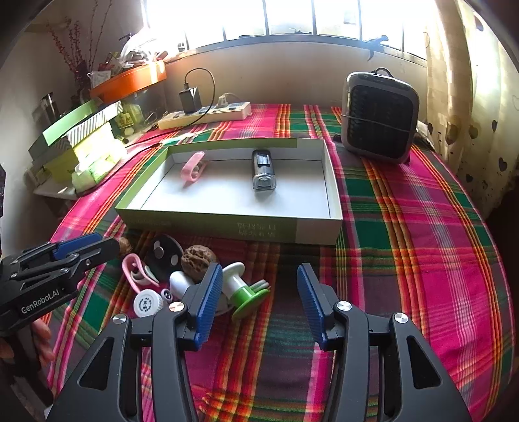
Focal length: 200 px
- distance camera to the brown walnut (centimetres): 14.7
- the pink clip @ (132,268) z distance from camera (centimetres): 16.6
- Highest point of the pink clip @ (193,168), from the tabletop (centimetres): 2.7
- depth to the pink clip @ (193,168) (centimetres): 25.1
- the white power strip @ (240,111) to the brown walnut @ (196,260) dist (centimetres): 38.1
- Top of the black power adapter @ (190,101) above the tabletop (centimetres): 8.9
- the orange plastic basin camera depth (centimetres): 39.0
